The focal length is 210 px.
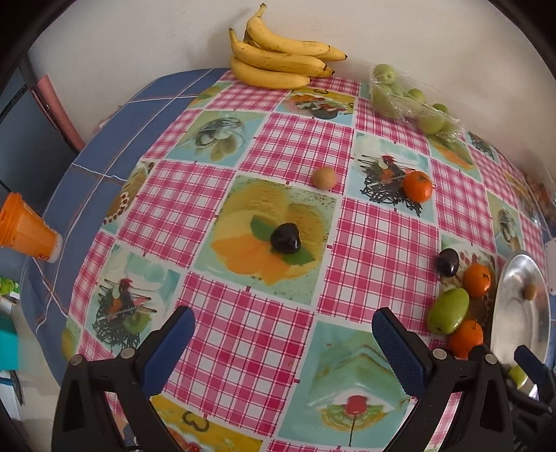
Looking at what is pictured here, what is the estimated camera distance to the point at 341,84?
325 mm

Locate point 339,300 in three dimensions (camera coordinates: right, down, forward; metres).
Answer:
(0.050, 0.048, 0.177)

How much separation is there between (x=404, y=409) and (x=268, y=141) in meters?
0.340

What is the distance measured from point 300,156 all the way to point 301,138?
0.034 meters

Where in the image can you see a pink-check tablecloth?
(375, 243)

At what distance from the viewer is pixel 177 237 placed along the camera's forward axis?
0.668 feet

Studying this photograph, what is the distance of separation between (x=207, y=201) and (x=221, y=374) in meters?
0.174

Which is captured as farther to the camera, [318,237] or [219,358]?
[318,237]

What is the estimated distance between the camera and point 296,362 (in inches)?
6.18

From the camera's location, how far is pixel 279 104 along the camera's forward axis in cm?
28.5

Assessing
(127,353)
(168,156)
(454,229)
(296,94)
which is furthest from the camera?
(296,94)

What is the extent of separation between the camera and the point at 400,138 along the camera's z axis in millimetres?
254

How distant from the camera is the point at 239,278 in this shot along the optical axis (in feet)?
0.611

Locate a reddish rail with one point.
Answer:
(58, 104)

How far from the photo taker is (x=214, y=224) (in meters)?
0.208

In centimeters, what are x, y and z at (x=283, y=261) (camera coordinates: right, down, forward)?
(0.1, 1.5, 19.2)

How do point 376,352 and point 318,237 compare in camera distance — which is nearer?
point 376,352

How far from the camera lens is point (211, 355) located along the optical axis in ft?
0.522

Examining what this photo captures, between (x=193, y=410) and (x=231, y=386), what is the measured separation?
49mm

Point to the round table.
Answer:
[104,146]
